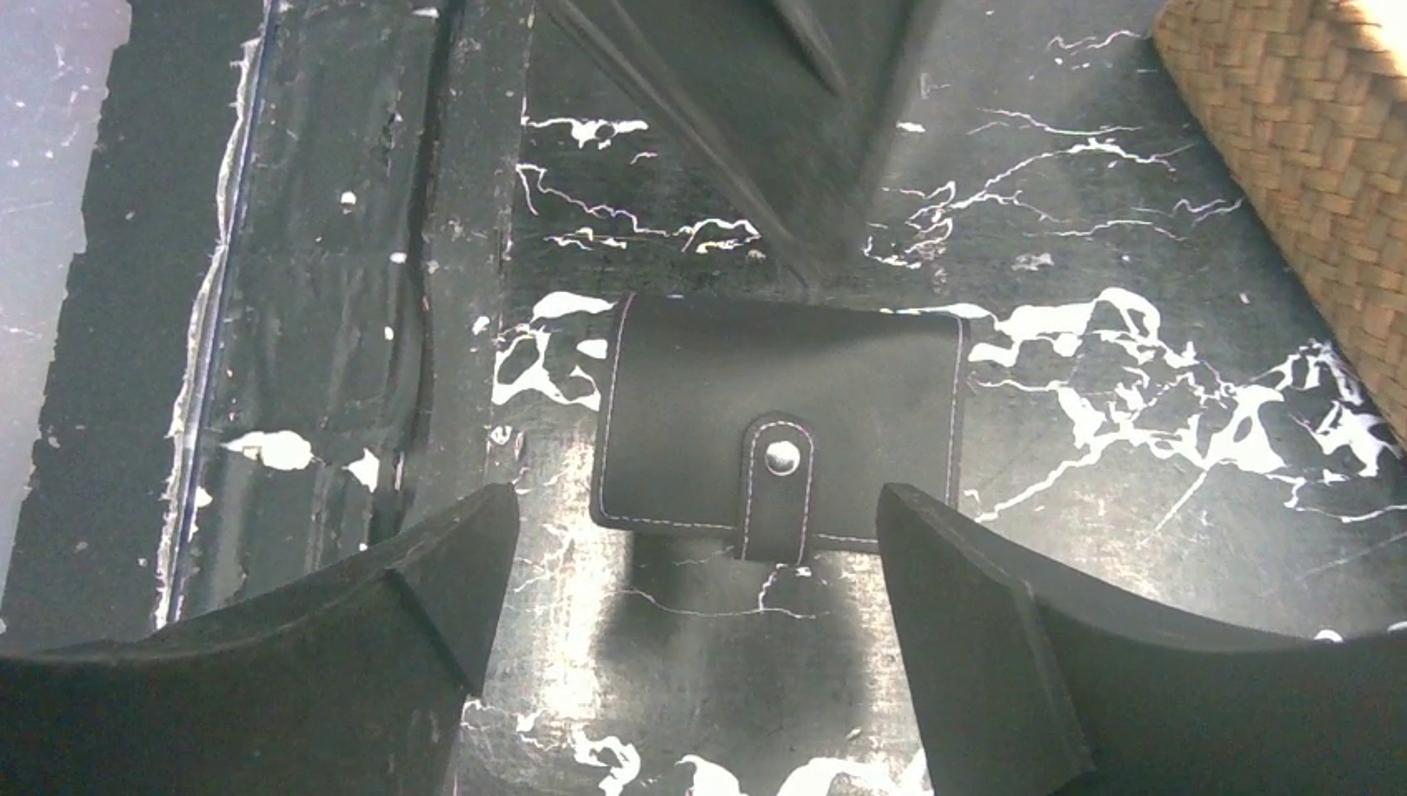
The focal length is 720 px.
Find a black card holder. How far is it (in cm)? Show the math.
Pixel: (783, 405)
Endpoints: (599, 418), (960, 446)
Span in pixels = √((960 − 599)² + (446 − 418)²) = 362 px
Real span ≈ 10.4 cm
Depth = focal length × real span ÷ span in pixels = 720 × 10.4 ÷ 362 = 20.7 cm
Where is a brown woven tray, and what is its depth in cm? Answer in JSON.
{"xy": [1286, 67], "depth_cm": 20.0}
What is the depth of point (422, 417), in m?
0.245
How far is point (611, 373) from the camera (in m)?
0.212
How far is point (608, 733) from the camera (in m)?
0.218
